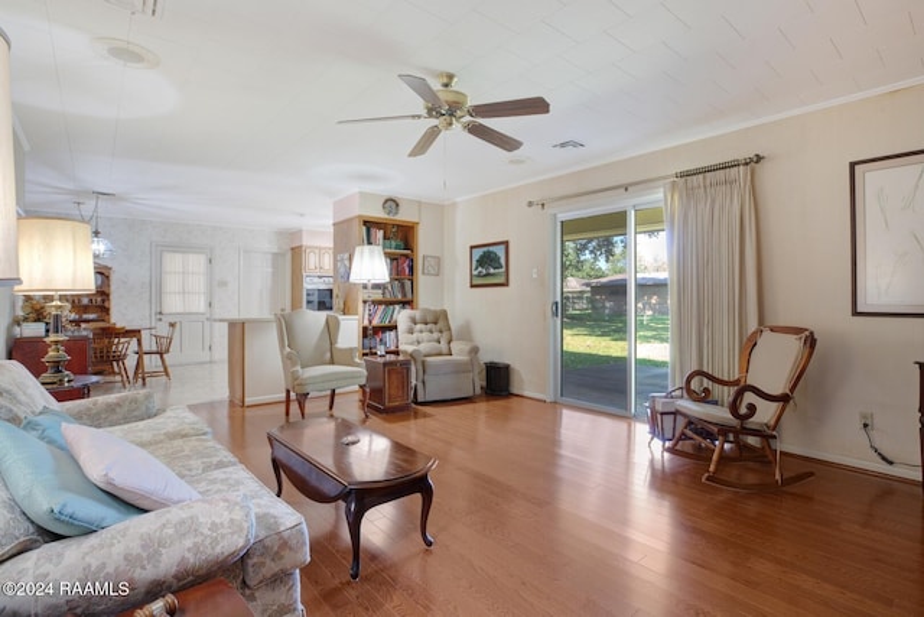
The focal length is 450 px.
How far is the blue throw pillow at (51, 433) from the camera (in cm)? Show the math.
Edge pixels: (21, 426), (69, 451)
Physical span ≈ 19.1 cm
Span in the image = √((69 - 21)² + (451 - 426)²) = 54 px
Depth = focal length × physical span / span in the image = 450 × 19.1 / 54 = 159.2 cm
